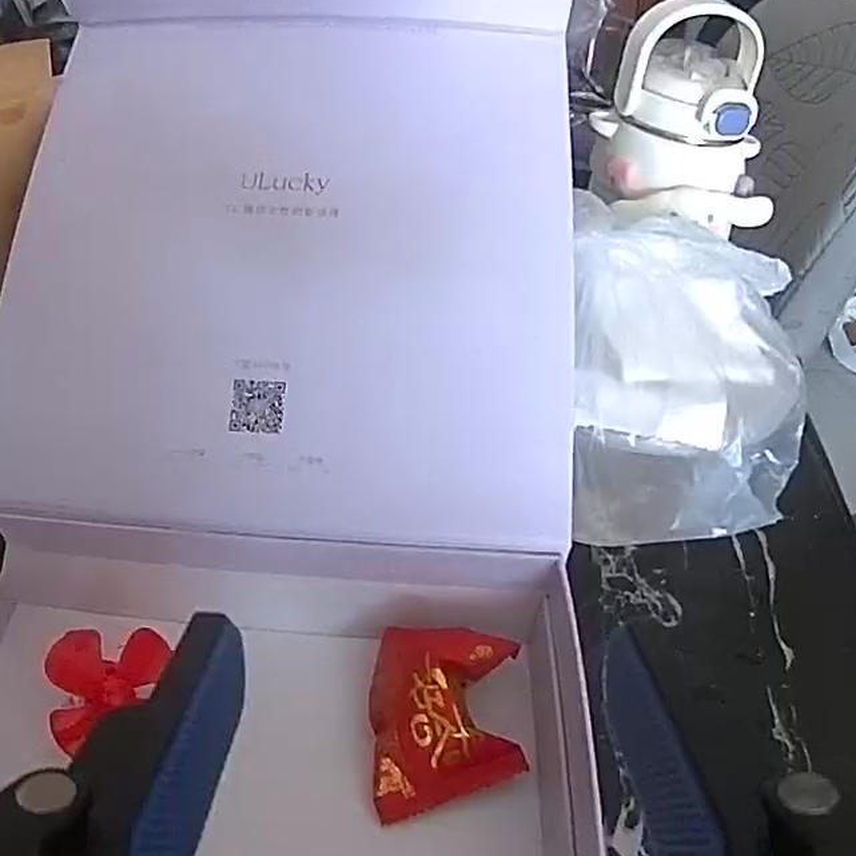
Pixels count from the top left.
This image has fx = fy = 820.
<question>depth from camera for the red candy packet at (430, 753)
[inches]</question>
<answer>10.0 inches</answer>
